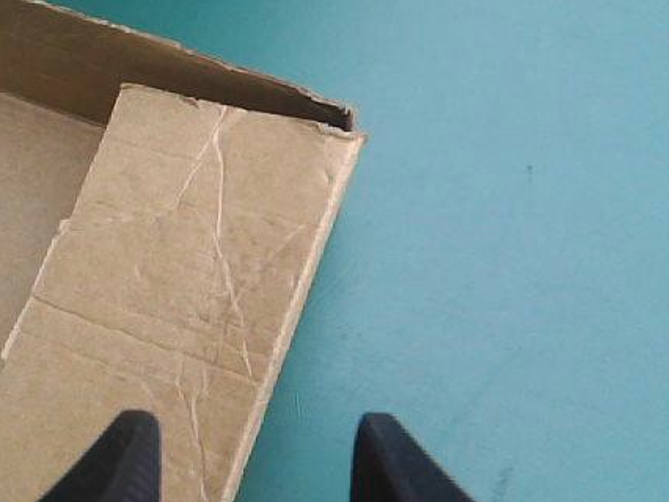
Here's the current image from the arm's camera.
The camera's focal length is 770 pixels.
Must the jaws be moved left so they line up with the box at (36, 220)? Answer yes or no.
Yes
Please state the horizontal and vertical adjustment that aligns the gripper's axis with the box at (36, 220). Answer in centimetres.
Left by 10.4 cm, down by 4.1 cm
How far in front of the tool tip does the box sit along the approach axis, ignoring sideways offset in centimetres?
25.7 cm
